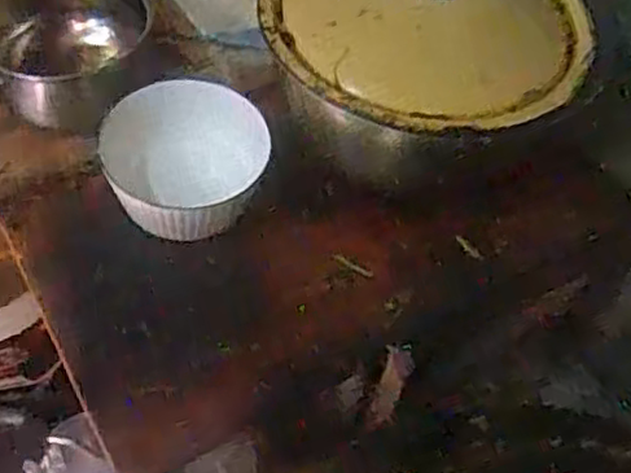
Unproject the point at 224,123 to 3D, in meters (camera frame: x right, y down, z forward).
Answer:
(-0.085, -0.105, 0.740)

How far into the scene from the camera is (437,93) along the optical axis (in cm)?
63.5

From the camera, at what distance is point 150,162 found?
748 millimetres

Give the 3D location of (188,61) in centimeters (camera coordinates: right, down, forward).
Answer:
(-13.0, -17.9, 80.5)

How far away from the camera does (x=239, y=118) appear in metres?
0.738

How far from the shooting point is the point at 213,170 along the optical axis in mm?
757

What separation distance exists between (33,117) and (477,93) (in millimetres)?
393

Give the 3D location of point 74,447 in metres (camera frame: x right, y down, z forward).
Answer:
(-0.252, 0.220, 0.823)

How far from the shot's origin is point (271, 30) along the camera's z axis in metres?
0.650

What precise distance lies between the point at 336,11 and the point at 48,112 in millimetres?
281

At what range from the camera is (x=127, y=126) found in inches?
28.71

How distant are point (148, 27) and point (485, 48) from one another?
0.346 m

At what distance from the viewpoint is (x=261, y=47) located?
0.812 m

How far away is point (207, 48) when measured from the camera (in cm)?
80.7

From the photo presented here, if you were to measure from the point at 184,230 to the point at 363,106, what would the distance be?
0.177 meters

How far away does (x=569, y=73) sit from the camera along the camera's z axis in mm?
648
